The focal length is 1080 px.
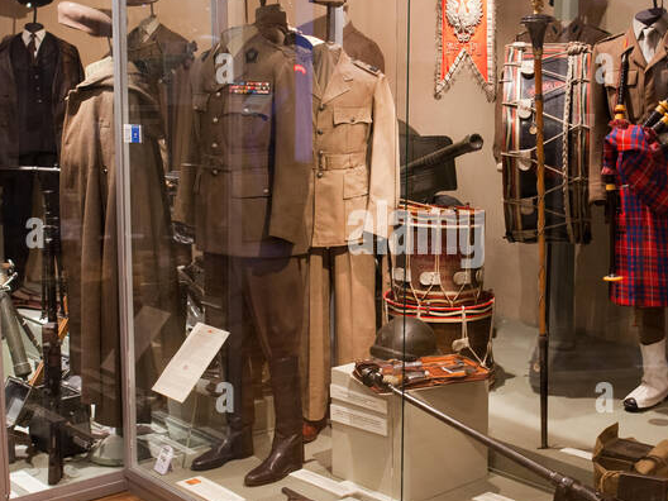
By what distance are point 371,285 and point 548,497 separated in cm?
105

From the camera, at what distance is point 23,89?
12.9 feet

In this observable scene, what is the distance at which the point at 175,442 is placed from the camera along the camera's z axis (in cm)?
406

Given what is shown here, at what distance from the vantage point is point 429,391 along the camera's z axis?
3.38 metres

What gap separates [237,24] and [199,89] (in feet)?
0.89

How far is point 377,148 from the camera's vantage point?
3.76 metres

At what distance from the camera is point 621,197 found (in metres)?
3.25

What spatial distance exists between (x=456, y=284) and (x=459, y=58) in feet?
2.45

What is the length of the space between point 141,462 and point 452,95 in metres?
1.82

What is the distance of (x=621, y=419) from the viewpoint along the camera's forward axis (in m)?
3.12

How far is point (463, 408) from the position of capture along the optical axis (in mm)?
3435

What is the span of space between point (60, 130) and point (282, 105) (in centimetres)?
88

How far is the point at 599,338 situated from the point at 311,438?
1.16 m

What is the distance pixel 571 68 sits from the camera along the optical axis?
347 cm

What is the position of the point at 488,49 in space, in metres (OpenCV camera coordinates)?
(0.50, -0.65, 3.49)

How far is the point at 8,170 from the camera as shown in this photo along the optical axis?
12.7ft

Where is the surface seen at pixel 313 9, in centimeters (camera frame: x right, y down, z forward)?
(-6, -80, 365)

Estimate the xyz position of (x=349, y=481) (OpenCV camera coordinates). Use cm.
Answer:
(6, 78, 363)

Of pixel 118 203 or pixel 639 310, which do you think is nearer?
pixel 639 310

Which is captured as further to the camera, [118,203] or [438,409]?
[118,203]
